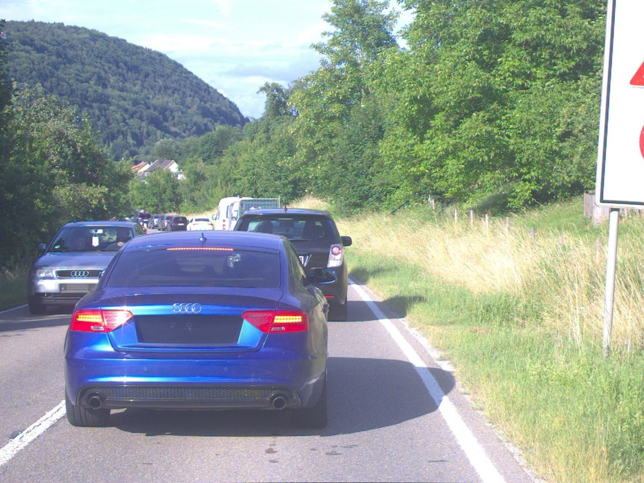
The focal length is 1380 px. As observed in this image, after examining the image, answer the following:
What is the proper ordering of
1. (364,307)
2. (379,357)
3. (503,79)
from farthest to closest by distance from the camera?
1. (503,79)
2. (364,307)
3. (379,357)

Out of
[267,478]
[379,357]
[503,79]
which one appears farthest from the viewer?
[503,79]

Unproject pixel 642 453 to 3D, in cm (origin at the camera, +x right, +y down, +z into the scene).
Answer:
(191, 126, 821)

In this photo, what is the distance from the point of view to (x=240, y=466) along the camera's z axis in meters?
8.46

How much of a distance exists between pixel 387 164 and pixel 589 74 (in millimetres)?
15183

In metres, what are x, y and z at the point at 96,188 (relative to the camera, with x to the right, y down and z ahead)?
(-7.32, -1.70, 44.81)

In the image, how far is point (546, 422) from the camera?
960 centimetres

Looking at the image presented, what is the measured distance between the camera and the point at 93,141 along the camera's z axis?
49.9 m

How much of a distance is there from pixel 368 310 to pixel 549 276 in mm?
3073

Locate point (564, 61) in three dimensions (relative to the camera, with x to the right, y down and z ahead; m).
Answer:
(8.77, -6.46, 49.69)

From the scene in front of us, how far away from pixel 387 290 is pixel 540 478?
63.9 feet

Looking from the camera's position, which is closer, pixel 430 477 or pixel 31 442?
pixel 430 477

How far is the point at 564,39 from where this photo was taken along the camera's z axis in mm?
47346

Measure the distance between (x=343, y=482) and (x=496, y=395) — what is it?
324 centimetres

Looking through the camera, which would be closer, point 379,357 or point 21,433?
point 21,433

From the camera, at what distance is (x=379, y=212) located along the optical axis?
7038 cm

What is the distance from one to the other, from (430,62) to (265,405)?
40.6 m

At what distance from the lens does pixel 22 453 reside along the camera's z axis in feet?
28.7

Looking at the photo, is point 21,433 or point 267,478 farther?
point 21,433

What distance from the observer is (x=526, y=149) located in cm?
4765

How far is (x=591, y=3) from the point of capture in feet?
159

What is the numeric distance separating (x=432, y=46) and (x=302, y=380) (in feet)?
147

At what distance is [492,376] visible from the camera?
1249 centimetres
